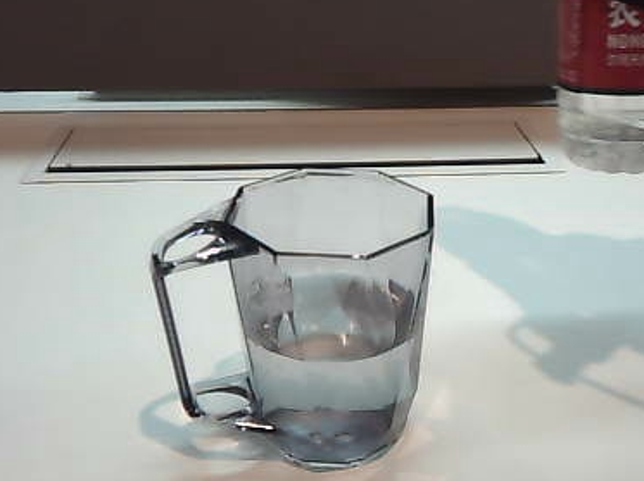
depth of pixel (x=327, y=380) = 11.5 inches.
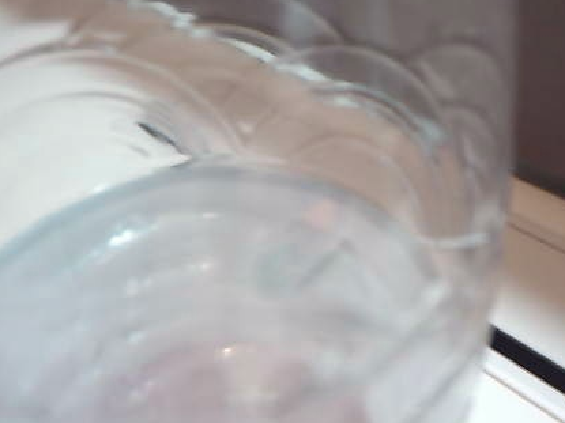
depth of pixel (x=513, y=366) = 12.2 inches.
